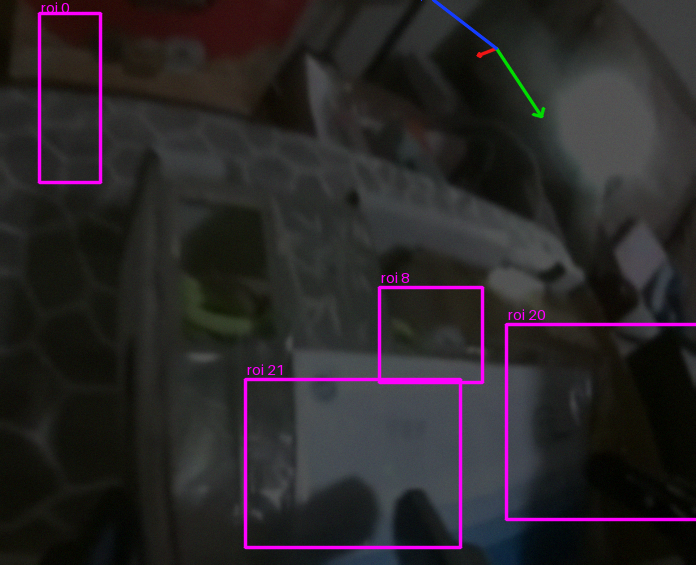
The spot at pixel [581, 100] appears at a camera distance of 86.3 cm.
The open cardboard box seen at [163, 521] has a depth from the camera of 9.1 cm.
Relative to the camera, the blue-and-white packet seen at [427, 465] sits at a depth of 14.2 cm.
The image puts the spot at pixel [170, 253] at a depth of 12.6 cm.
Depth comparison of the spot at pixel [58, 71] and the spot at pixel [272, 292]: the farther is the spot at pixel [58, 71].
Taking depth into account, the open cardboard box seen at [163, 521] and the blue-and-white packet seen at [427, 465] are 8.2 cm apart.
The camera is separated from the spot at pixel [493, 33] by 100.2 cm.
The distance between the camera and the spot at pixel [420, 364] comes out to 15.3 cm.
